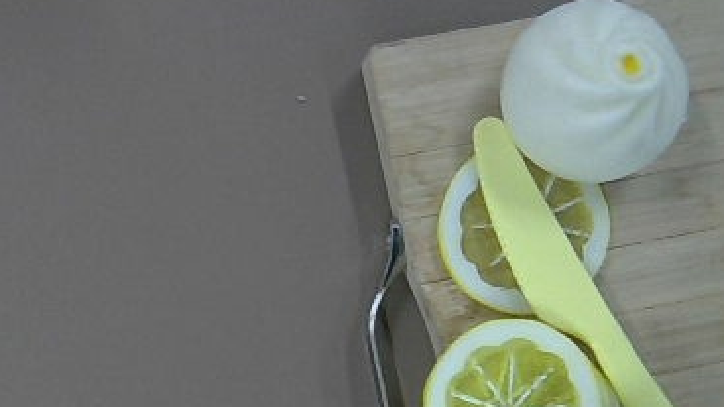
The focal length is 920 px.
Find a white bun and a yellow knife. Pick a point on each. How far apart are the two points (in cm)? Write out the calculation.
White bun: pixel (591, 91), depth: about 28.1 cm
Yellow knife: pixel (575, 309), depth: about 30.3 cm
Offset across the image: about 6.8 cm
Depth offset = 30.3 - 28.1 = 2.2 cm
Straight-line distance = sqrt(offset across the image^2 + depth offset^2) = sqrt(6.8^2 + 2.2^2) = 7.1 cm
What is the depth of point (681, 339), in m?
0.313
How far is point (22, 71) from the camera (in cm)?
33.2
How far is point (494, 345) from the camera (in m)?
0.294
